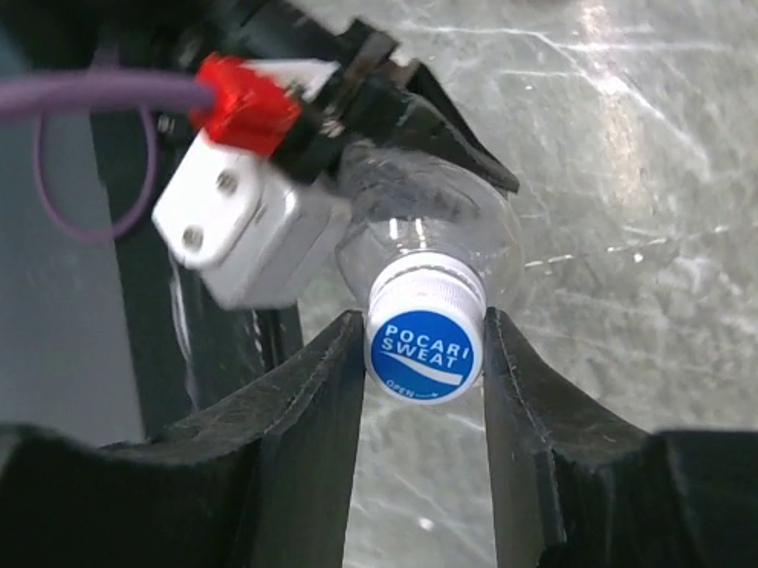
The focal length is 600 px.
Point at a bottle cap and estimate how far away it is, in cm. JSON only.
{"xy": [427, 303], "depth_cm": 13.6}
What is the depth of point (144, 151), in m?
0.495
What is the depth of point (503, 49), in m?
0.437
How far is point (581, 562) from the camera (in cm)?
5.5
